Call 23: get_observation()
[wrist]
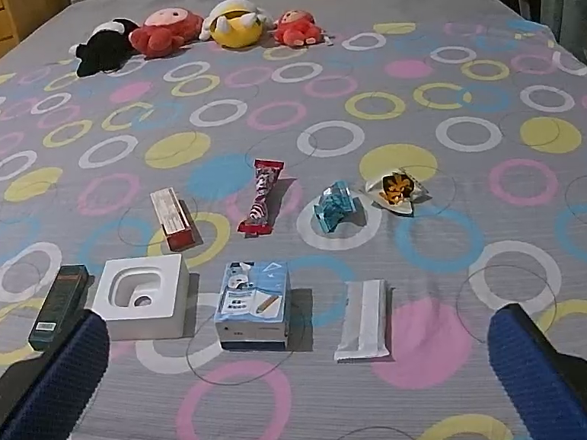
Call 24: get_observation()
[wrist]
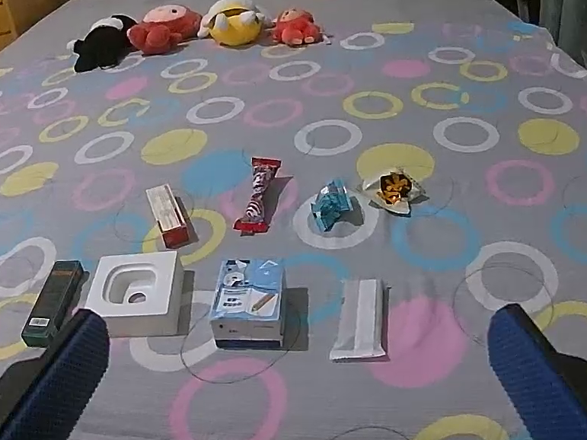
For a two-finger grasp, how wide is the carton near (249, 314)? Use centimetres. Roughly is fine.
6 cm
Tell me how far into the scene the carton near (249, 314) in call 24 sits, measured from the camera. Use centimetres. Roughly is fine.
40 cm
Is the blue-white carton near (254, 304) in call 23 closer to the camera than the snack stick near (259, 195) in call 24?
yes
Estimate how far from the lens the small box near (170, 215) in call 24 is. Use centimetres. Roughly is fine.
56 cm
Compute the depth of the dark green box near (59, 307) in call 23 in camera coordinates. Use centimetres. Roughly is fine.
46 cm
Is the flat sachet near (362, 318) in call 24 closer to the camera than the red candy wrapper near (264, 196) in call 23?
yes
